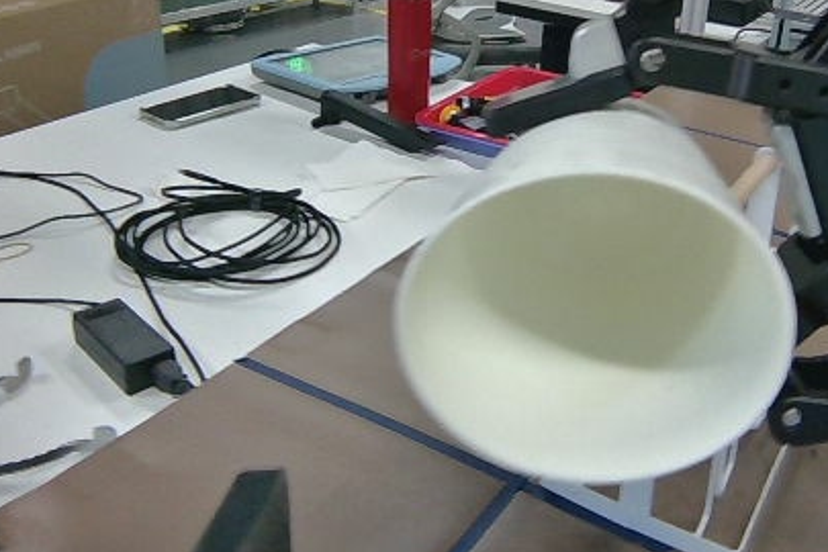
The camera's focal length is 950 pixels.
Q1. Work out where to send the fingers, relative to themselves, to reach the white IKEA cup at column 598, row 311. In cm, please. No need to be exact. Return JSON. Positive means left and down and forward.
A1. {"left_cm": -1, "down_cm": 0, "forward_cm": 10}

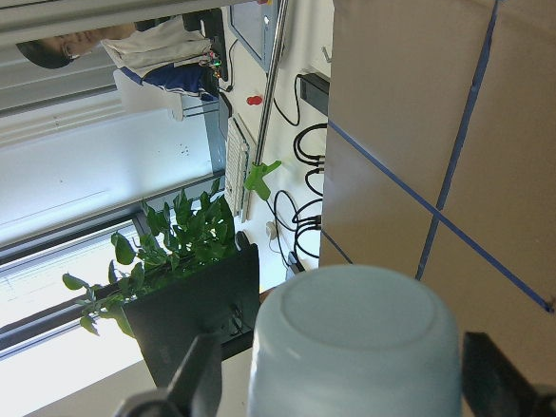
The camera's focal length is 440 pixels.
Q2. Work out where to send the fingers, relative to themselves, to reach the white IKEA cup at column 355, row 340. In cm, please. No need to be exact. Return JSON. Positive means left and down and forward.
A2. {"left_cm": 0, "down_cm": -2, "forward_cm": -4}

